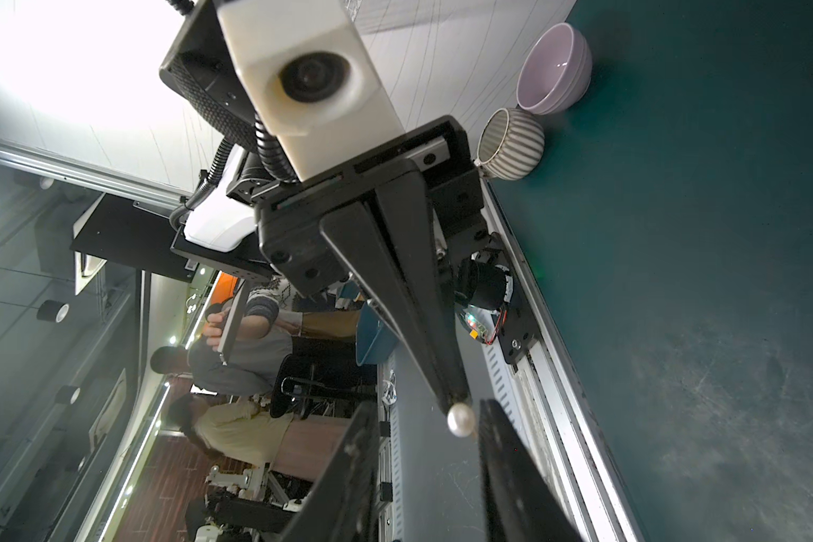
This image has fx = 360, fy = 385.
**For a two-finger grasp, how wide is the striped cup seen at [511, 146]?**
10.2 cm

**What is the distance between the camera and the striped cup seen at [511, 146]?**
51.7 cm

